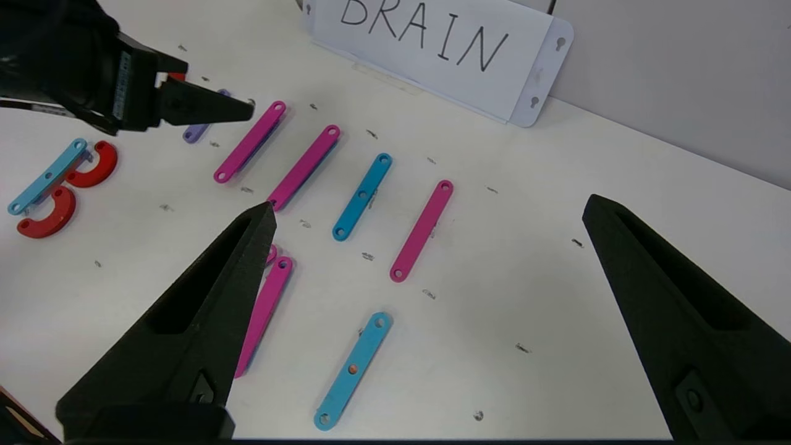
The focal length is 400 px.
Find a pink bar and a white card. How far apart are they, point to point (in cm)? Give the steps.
Pink bar: pixel (440, 196), depth ~ 44.8 cm
White card: pixel (482, 36), depth ~ 44.7 cm
Offset across the image ~ 18.5 cm
Depth offset = 44.8 - 44.7 = 0.1 cm
Total distance = sqrt(offset across the image**2 + depth offset**2) = sqrt(18.5**2 + 0.1**2) = 18.5 cm
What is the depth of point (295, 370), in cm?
39.6
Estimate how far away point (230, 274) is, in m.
0.104
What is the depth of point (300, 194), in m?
0.470
